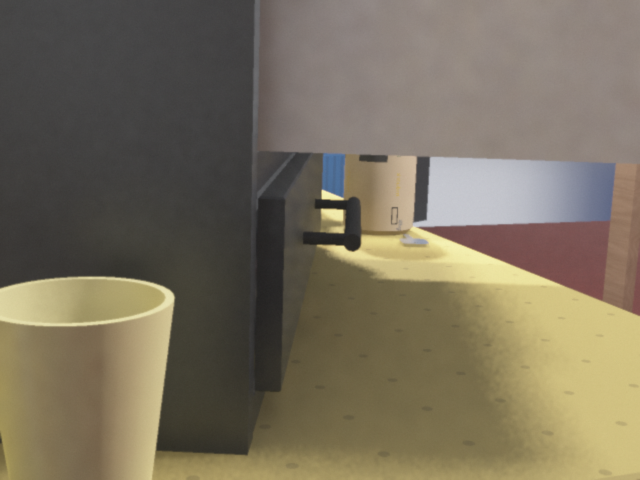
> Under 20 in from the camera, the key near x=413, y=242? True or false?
false
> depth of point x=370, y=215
Roughly 34.4 in from the viewpoint.
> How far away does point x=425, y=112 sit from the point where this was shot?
Approximately 14.2 in.
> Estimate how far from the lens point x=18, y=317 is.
About 12.1 in from the camera.
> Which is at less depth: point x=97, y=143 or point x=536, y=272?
It's point x=97, y=143.
